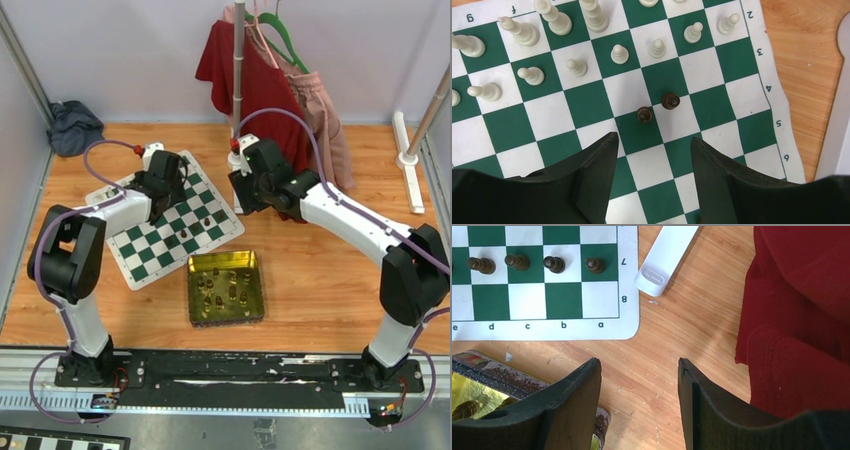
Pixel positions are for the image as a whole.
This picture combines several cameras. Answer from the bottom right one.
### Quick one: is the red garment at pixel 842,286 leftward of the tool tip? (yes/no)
no

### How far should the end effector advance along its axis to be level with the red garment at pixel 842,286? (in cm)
2.9 cm.

